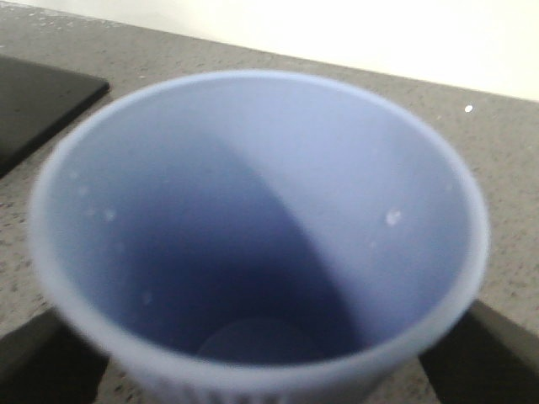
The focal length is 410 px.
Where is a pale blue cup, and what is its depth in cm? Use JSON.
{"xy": [253, 228], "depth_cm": 13.4}
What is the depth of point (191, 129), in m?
0.11
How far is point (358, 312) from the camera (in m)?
0.12
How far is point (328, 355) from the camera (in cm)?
15.4
